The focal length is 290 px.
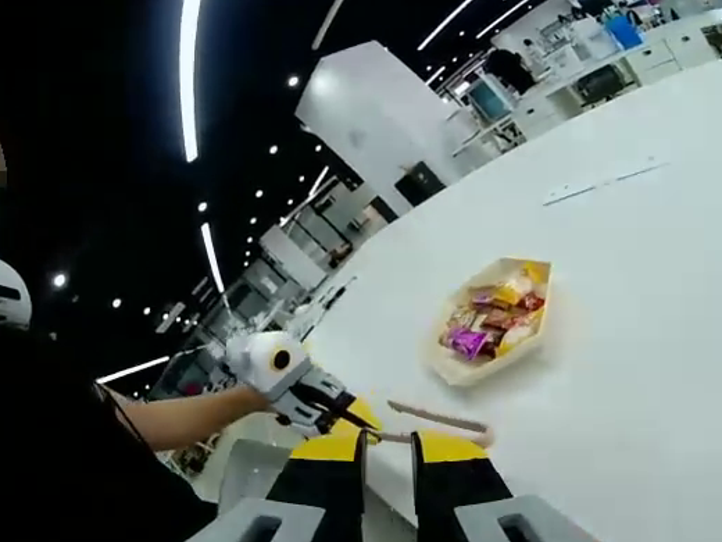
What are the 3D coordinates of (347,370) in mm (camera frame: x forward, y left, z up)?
(633, 32, -221)

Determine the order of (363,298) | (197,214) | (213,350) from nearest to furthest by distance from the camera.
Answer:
(363,298)
(197,214)
(213,350)

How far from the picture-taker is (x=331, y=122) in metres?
3.16

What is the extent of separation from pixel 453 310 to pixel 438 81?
20.581 ft

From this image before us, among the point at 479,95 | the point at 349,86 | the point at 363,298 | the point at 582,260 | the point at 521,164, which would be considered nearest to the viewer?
the point at 582,260

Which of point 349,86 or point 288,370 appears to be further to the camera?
point 349,86

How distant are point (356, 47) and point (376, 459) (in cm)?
376.6

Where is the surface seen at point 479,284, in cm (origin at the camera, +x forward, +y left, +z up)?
(42.6, -18.1, -1.8)

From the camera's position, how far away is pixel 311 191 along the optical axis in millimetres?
5984

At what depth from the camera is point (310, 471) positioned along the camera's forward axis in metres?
0.07

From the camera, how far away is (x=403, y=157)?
2934 mm

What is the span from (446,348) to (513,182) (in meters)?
0.60

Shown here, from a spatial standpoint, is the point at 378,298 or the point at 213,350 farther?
the point at 213,350

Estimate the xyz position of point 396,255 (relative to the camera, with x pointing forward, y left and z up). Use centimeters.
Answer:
(112.7, -13.5, 6.2)

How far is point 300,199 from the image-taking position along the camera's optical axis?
20.023 feet

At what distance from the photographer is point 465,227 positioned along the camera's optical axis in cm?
74.8

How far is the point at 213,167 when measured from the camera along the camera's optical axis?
10.510 ft

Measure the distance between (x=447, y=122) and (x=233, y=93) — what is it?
7.100ft

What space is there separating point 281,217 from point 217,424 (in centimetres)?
613.7

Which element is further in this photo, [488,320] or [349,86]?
[349,86]

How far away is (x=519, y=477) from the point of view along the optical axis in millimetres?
171

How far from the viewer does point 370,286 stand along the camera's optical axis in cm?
105.7

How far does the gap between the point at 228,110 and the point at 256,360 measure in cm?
324.0
